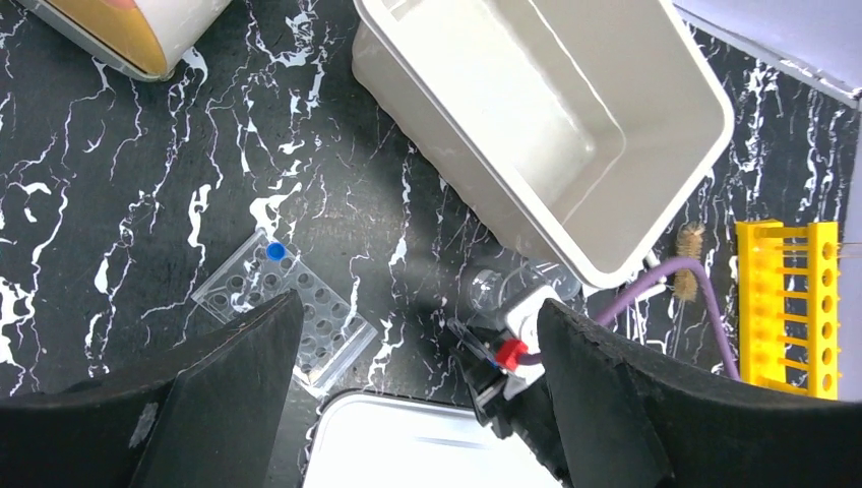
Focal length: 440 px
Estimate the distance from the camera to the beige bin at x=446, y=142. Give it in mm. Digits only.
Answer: 336
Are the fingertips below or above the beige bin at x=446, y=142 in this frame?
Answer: below
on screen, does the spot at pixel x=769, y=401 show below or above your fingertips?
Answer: below
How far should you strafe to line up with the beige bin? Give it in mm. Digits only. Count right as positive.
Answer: 20
